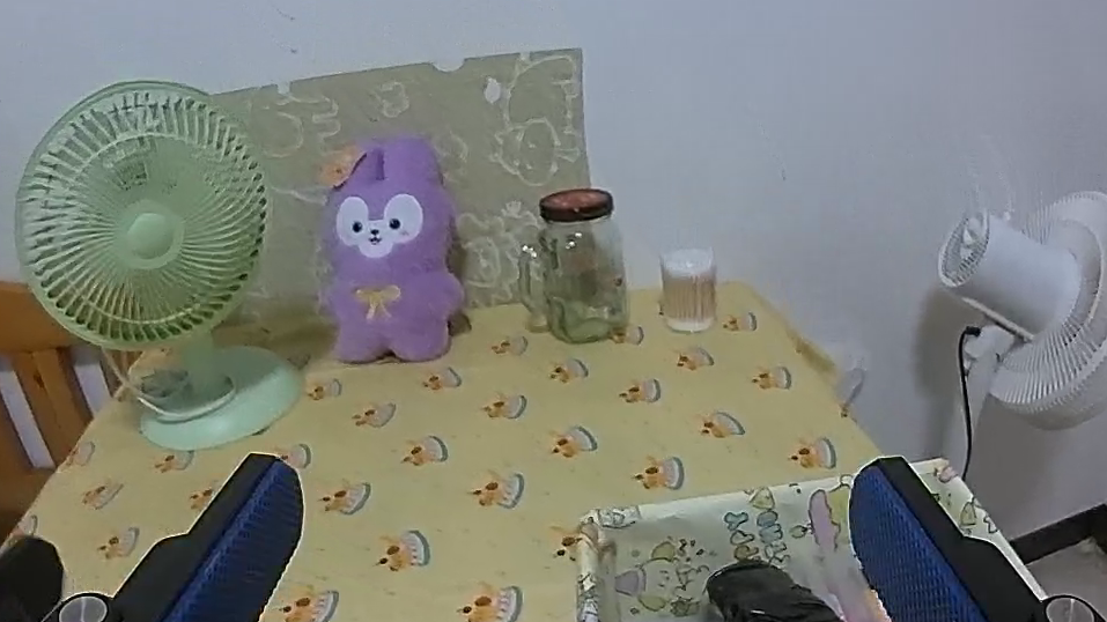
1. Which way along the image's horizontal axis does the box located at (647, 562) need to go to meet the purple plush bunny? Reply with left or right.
Left
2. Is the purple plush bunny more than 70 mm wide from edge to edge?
Yes
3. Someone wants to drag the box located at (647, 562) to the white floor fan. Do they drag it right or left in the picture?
Right
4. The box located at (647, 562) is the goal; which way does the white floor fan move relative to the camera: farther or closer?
Closer
